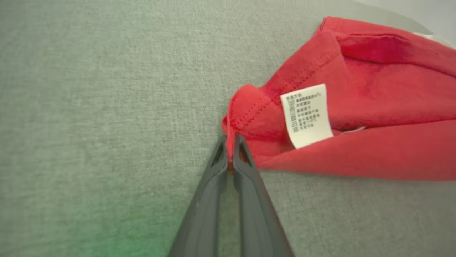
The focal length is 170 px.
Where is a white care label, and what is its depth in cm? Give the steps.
Pixel: (306, 115)
Opposite edges: (302, 89), (313, 143)
Apparent span = √((313 − 302)² + (143 − 89)²) = 55 px
True span ≈ 3.1 cm
Distance = focal length × true span ÷ apparent span = 170 × 3.1 ÷ 55 = 9.6 cm
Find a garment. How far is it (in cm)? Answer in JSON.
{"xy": [356, 106], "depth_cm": 11.3}
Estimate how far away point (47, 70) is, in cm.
9.4
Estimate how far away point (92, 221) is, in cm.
7.1
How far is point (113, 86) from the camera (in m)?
0.098
